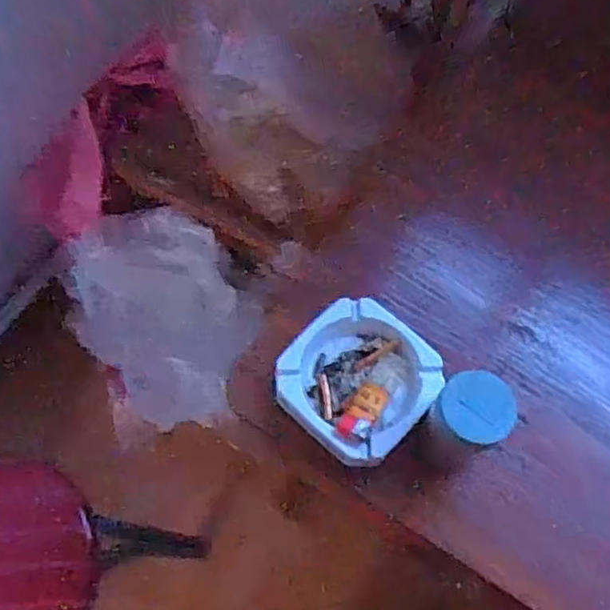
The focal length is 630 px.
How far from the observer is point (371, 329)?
49.4cm

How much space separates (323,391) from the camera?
1.571 ft

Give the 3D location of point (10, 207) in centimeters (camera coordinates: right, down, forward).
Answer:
(-41.7, -13.8, 89.8)

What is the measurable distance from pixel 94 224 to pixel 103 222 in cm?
1.4

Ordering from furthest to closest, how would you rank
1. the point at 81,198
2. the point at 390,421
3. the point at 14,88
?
the point at 81,198 → the point at 14,88 → the point at 390,421

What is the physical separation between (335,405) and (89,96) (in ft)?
2.311

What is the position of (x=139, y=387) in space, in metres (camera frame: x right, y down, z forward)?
(-0.253, 0.126, 0.969)

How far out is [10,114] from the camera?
88.7 cm

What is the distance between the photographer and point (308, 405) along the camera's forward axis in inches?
18.10

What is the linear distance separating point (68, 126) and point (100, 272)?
0.724ft

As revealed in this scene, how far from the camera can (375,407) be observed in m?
0.456

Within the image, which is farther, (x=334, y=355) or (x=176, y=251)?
(x=176, y=251)

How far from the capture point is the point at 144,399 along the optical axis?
969 millimetres

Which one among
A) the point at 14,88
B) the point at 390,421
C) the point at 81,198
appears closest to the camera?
the point at 390,421

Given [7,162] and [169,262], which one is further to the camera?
[169,262]

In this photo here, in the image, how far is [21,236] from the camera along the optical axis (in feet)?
2.997

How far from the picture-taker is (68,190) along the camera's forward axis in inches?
37.67

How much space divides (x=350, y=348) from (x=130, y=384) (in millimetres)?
568

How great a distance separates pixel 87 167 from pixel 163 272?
0.198 m

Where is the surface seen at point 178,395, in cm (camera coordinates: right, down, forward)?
(-19.5, 13.9, 97.5)

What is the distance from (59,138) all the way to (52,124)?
0.85 inches

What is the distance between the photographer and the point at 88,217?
981 mm

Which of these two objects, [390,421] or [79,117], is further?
[79,117]
